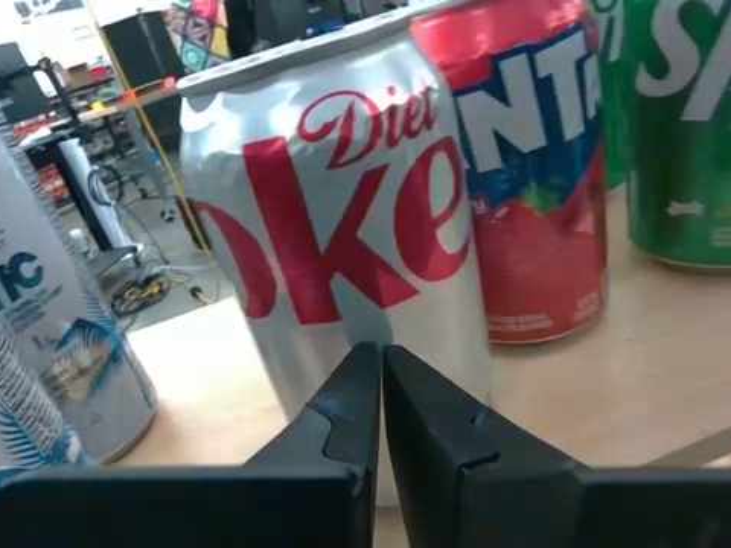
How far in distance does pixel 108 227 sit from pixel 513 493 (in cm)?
351.2

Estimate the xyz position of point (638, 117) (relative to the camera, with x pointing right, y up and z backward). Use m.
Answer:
(0.101, 0.058, -0.188)

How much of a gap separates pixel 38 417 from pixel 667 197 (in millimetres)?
219

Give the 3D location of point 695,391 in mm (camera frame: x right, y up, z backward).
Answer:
(100, -36, -154)

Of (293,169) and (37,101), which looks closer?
(293,169)

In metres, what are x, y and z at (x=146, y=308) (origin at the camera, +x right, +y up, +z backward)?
(-1.237, -0.194, -2.711)

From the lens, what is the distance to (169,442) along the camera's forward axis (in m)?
0.190

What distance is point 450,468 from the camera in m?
0.062

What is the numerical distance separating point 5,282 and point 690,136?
23.3cm

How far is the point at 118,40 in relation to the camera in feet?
13.223

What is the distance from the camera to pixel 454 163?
10.8cm

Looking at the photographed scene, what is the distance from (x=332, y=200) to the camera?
93 millimetres

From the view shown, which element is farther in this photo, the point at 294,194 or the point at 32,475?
the point at 294,194

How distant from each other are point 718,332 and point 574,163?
79mm

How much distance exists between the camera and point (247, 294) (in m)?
0.110

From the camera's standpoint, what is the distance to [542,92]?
0.467 ft

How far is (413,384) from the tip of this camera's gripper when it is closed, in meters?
0.026

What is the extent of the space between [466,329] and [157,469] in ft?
0.315

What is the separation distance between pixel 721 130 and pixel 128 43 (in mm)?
4840

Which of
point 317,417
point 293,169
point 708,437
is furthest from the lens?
point 708,437

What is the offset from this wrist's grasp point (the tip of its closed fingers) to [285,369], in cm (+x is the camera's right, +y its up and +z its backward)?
(-2.2, -0.3, -0.7)

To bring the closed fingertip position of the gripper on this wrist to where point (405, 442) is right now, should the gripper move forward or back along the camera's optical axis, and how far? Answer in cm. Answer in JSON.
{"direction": "back", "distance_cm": 2.8}

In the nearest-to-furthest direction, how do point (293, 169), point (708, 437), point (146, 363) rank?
point (293, 169), point (708, 437), point (146, 363)

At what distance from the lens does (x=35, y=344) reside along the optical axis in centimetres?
15.7

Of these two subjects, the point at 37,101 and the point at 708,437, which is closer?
the point at 708,437

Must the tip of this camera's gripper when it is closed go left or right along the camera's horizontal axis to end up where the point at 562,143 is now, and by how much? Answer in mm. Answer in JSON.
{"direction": "right", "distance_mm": 55}

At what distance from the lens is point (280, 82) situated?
91mm
